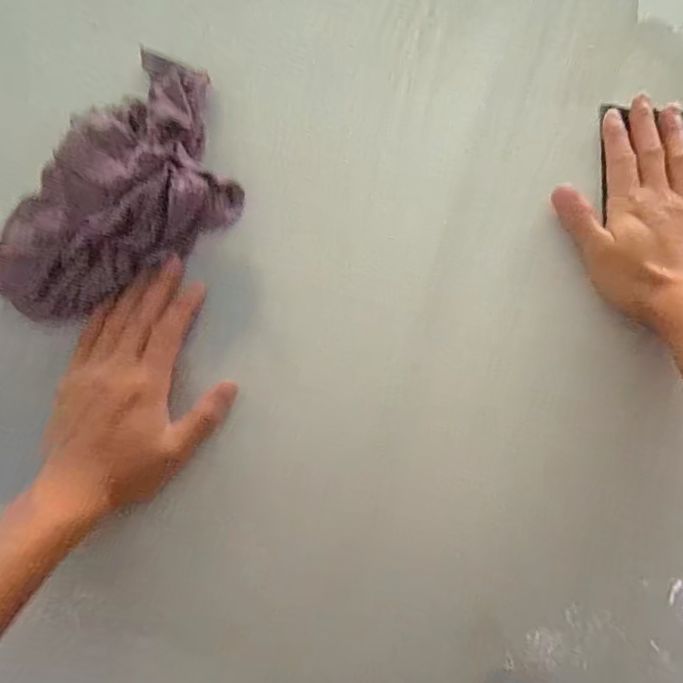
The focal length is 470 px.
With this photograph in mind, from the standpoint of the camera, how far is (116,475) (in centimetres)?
31.5

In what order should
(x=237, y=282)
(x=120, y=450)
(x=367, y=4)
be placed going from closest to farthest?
(x=120, y=450) < (x=237, y=282) < (x=367, y=4)

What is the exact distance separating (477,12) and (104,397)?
410 mm

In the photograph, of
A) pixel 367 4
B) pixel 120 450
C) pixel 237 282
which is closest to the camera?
pixel 120 450

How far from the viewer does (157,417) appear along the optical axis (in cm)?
33.1

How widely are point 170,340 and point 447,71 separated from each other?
303mm

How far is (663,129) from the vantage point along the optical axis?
0.350m

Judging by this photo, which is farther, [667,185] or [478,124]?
[478,124]

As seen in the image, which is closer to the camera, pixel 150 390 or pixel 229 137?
pixel 150 390

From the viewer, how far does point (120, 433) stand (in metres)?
0.324

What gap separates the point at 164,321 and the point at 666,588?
0.446 m

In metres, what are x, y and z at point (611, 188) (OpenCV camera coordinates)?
(0.206, -0.116, 0.347)

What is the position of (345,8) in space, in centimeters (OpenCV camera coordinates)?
(0.6, -27.1, 40.5)

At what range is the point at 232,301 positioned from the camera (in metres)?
0.355

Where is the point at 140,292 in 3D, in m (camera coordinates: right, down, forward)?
(-0.140, -0.033, 0.352)

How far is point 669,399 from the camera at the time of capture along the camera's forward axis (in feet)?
1.085

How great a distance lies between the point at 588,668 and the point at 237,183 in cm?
48.5

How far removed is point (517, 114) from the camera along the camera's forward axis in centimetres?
37.8

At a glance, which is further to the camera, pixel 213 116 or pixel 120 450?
pixel 213 116

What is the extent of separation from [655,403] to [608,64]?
278 millimetres

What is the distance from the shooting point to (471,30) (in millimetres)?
391

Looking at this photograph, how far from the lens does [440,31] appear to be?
39.4 cm

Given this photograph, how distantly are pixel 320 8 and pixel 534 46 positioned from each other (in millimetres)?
177
